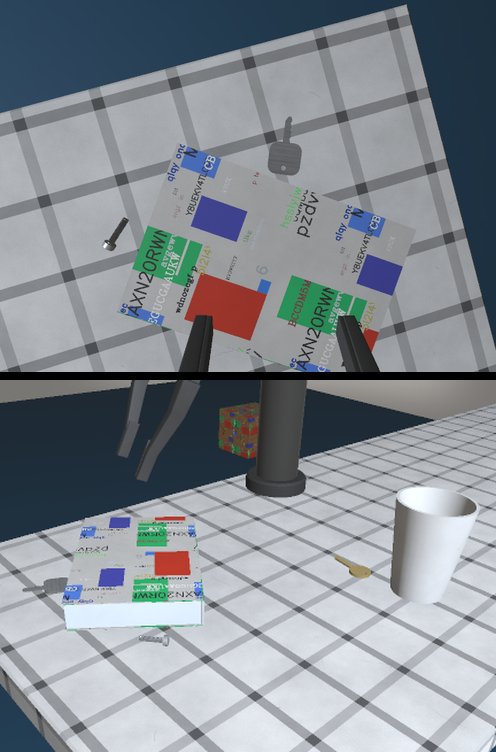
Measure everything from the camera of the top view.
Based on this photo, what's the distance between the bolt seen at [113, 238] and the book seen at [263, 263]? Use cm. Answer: 11.3
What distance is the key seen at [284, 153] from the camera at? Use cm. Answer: 25.9
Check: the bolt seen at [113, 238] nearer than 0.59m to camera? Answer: yep
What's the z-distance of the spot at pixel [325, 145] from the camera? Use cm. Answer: 26.3
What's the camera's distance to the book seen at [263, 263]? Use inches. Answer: 9.3
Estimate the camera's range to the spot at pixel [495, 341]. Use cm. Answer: 122.7
